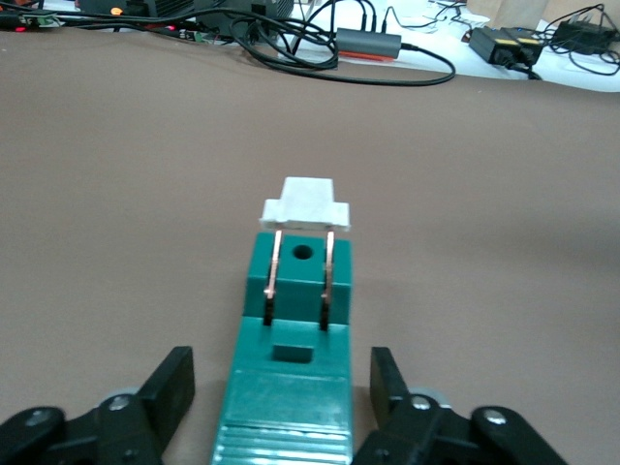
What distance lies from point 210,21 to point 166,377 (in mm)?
538

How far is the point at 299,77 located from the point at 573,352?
0.39 meters

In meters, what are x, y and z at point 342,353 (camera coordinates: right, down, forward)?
(0.011, 0.044, 0.141)

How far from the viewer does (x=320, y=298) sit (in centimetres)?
14.5

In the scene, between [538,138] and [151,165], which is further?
[538,138]

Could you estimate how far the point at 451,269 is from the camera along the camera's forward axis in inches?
8.75

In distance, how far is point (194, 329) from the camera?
17.8cm

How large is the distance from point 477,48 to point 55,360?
71.4 centimetres

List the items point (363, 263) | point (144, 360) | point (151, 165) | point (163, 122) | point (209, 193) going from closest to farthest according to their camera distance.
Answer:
point (144, 360), point (363, 263), point (209, 193), point (151, 165), point (163, 122)

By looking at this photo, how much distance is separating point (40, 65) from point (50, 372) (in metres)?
0.40

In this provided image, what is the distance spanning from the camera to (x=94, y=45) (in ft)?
1.56

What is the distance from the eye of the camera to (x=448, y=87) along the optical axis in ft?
1.52

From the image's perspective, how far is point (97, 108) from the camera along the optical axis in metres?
0.34

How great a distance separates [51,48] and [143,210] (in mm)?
362

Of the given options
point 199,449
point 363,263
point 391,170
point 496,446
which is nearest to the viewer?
point 496,446

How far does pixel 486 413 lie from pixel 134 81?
43.1 cm

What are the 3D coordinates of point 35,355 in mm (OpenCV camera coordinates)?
(-120, 51, 161)

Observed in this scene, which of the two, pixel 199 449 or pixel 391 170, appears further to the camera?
pixel 391 170

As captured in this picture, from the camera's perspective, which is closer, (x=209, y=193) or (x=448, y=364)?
(x=448, y=364)

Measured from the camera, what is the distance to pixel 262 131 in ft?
1.10

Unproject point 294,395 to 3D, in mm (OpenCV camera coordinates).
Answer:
(-6, 54, 127)

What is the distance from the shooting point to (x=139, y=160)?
0.28m

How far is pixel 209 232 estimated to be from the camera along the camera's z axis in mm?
230
